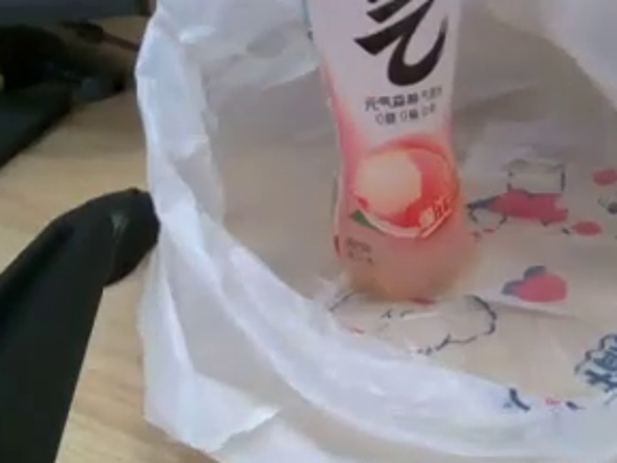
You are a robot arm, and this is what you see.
* **the bottle near [390, 99] or pixel [131, 153] farther away:** pixel [131, 153]
* **pixel [275, 230] behind pixel [26, 292] (depth) (cm):** 30
* **pixel [58, 391] or pixel [615, 226] in front:** pixel [58, 391]
* **range to pixel [354, 31] (cm):** 27
